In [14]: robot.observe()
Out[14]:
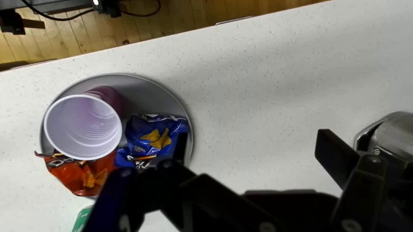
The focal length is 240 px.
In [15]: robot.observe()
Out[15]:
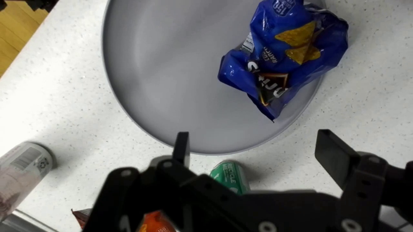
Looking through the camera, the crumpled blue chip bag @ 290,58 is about 25 cm away.
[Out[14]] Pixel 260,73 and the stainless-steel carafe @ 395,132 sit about 33 cm from each other.
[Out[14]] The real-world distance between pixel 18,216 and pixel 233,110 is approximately 47 cm.
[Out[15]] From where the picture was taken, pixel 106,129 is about 33 cm away.
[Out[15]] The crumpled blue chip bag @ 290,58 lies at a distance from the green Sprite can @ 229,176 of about 17 cm.
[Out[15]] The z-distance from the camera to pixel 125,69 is 29 cm.
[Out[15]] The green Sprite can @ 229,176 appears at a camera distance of 32 cm.
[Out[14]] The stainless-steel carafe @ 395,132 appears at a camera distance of 52 cm.
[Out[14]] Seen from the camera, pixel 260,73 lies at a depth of 46 cm.
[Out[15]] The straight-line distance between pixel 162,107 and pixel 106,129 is 9 cm.
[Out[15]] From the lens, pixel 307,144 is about 35 cm away.
